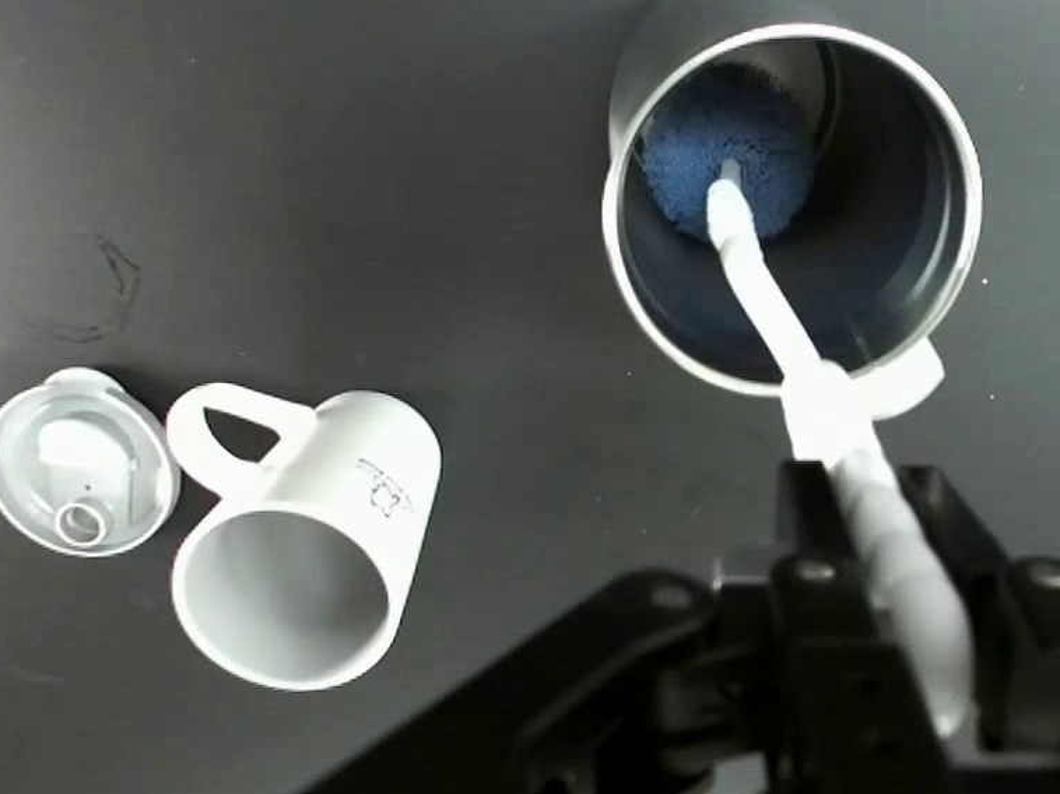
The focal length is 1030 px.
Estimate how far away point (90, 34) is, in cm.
42.0
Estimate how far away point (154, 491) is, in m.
0.49
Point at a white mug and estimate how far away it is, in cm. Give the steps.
Location: (388, 470)
Endpoints: (290, 691), (305, 406)
Size in pixels = sqrt((305 - 290)^2 + (691 - 406)^2) = 285 px
Physical size: about 12.6 cm
Depth = focal length * physical size / size in pixels = 1030 * 12.6 / 285 = 45.5 cm
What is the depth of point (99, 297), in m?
0.47
